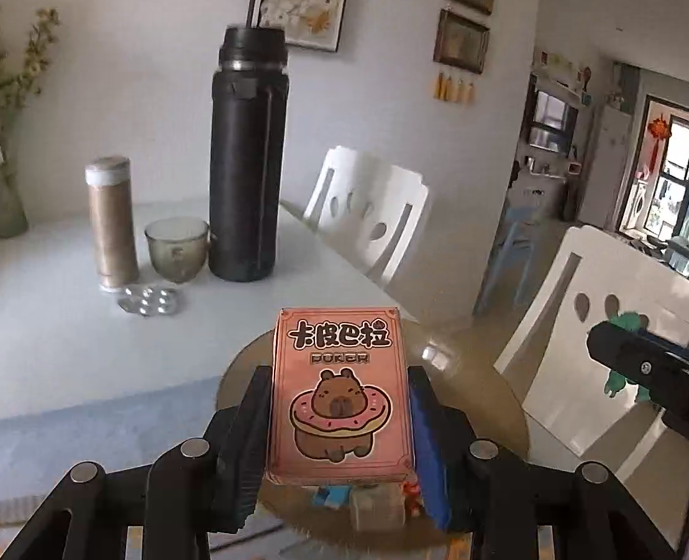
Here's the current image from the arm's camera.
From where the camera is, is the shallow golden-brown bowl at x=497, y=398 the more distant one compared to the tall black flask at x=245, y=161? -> No
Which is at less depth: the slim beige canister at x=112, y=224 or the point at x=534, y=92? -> The slim beige canister at x=112, y=224
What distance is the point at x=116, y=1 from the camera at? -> ~55.9 cm
